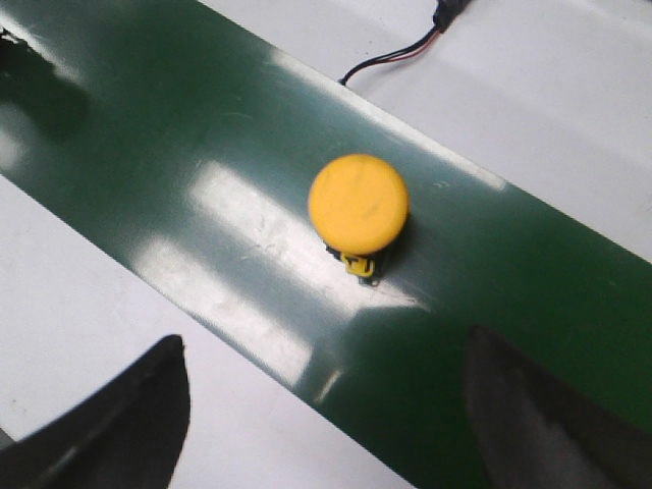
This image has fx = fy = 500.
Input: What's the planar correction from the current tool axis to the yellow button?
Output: 1.0 cm right; 1.4 cm up.
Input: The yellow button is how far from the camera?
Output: Roughly 19.4 cm.
